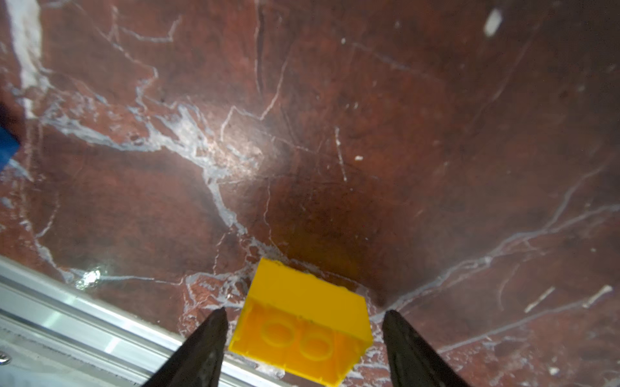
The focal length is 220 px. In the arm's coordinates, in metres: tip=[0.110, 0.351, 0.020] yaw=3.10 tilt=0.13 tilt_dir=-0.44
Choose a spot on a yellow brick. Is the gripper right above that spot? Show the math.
Yellow brick: at (302, 322)
Where the gripper would land: (299, 319)
Error right in the image ≈ 0.002 m
Error up in the image ≈ 0.012 m
Image right, in the arm's axes = (cos(yaw), sin(yaw)) = (cos(3.10), sin(3.10)) = (-0.999, 0.042)
Image up, in the arm's axes = (-sin(yaw), cos(yaw)) = (-0.042, -0.999)
Move = error right × image right + error up × image up = 0.002 × (-0.999, 0.042) + 0.012 × (-0.042, -0.999) = (-0.003, -0.012) m
Goal = tip + move = (0.110, 0.351) + (-0.003, -0.012) = (0.107, 0.339) m
Length of the move = √((-0.003)² + (-0.012)²) = 0.012 m
Lined up (within 0.02 m)? 0.012 < 0.02, so yes
